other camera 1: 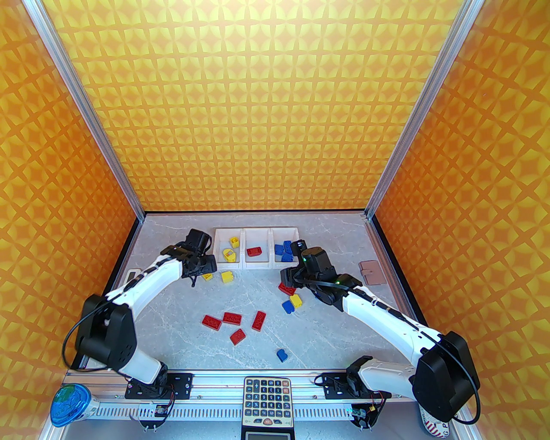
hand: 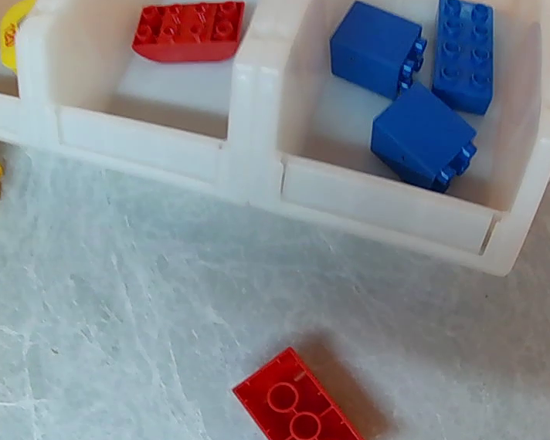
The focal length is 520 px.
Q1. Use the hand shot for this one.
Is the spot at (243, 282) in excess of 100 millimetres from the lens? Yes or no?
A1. Yes

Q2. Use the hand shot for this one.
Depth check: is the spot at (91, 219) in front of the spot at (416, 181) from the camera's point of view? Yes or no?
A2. No

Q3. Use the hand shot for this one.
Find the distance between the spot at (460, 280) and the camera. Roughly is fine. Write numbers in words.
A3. Two hundred thirty-seven millimetres

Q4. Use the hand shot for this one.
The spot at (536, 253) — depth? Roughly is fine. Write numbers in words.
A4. Two hundred thirty-four millimetres

